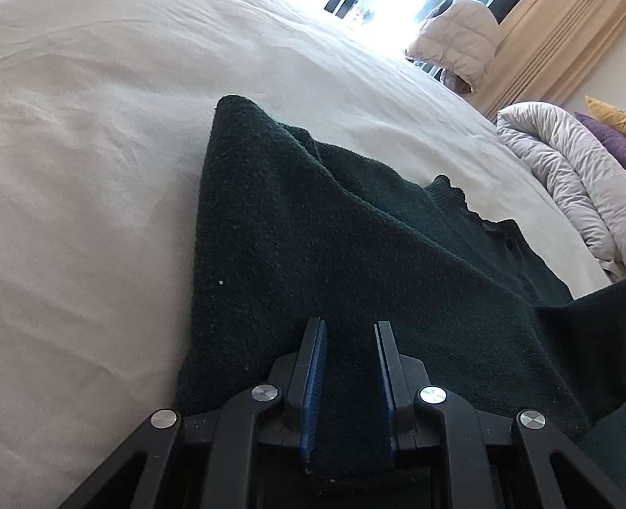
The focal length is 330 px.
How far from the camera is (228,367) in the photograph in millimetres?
96

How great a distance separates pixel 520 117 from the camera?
1.05m

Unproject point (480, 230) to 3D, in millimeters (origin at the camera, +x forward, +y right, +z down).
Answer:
(243, 133, -19)

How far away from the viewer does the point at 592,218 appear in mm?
746

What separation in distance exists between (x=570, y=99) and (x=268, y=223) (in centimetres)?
273.6

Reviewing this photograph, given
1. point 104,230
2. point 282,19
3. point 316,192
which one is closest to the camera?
point 104,230

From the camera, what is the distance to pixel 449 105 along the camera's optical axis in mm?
765

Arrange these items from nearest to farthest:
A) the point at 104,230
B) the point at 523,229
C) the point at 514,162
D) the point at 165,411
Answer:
the point at 165,411 → the point at 104,230 → the point at 523,229 → the point at 514,162

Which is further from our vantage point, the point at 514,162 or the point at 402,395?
the point at 514,162

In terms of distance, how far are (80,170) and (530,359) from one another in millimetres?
237

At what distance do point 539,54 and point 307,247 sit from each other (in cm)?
244.6

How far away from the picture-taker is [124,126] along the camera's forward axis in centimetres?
12.5

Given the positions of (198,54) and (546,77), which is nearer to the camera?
(198,54)

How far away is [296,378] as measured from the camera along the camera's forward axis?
86 mm

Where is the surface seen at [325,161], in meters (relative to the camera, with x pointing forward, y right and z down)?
(0.184, 0.007, -0.053)

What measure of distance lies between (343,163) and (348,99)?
0.15 metres

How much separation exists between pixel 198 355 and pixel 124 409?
0.097ft

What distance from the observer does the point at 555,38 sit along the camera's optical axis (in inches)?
56.29

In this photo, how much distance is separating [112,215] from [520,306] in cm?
22.3

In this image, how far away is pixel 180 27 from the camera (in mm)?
224

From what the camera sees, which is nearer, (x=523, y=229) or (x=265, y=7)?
(x=523, y=229)

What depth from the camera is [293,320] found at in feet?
0.39

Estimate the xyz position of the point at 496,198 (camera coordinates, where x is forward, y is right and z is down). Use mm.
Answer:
(371, 230, -70)
